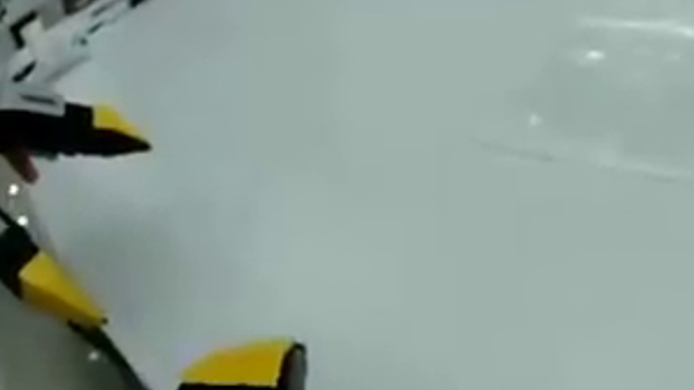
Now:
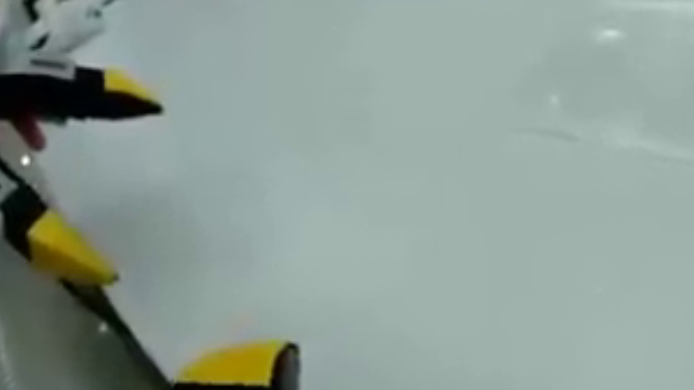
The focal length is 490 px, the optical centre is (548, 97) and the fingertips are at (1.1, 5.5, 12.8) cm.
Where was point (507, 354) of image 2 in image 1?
[493, 370]
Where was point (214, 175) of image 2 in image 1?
[202, 204]
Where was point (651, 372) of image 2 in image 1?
[636, 386]
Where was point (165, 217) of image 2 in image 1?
[153, 244]
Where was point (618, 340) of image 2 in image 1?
[603, 355]
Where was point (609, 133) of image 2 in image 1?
[590, 154]
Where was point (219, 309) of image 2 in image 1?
[208, 335]
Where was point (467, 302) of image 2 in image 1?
[453, 321]
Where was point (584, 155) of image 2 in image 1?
[565, 176]
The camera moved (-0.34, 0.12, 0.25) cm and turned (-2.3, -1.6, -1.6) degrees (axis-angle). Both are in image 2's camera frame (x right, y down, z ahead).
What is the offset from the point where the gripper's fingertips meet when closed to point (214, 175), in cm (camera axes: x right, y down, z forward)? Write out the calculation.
Match in image 1: (202, 204)
Lens distortion: too large to triangulate
Estimated depth ≈ 25.2 cm
Right of the camera ≈ -20.9 cm
Down from the camera ≈ 4.9 cm
Offset = (right, down, depth) - fingertips = (-20.9, 4.9, 25.2) - (1.1, 5.5, 12.8) = (-22.0, -0.6, 12.4) cm
Is that point where the fingertips would close? no
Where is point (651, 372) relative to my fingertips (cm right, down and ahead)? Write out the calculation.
Match in image 1: (636, 386)
Lens distortion: too large to triangulate
Estimated depth ≈ 16.1 cm
Right of the camera ≈ 3.9 cm
Down from the camera ≈ 10.4 cm
Offset = (right, down, depth) - fingertips = (3.9, 10.4, 16.1) - (1.1, 5.5, 12.8) = (2.8, 4.9, 3.3) cm
Is that point where the fingertips would close? no
